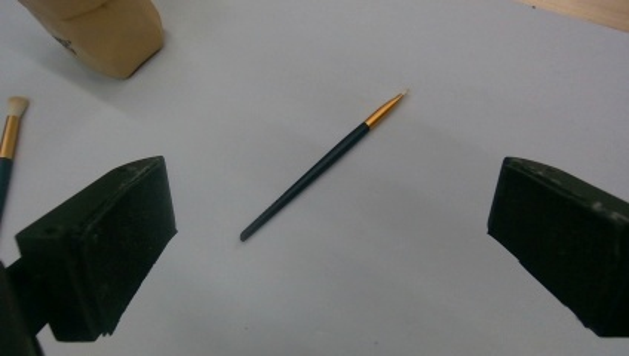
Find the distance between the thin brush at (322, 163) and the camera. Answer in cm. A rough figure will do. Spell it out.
twenty-one centimetres
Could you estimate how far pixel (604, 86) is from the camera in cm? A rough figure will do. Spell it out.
twenty-one centimetres
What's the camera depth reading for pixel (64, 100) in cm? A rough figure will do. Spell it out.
twenty-four centimetres
